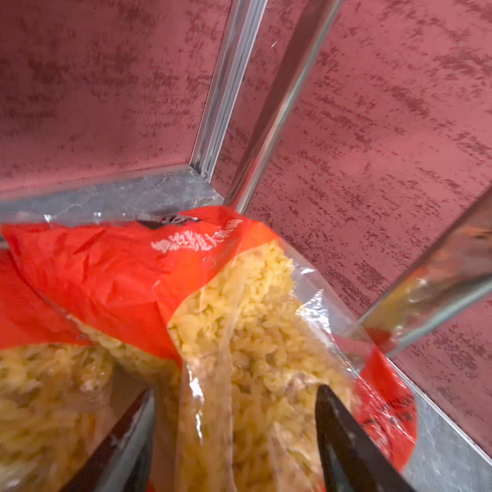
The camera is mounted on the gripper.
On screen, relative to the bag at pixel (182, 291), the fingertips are lower.
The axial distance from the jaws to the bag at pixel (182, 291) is 4.2 cm.
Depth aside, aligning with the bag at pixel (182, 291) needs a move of 2.3 cm left and 1.4 cm up.
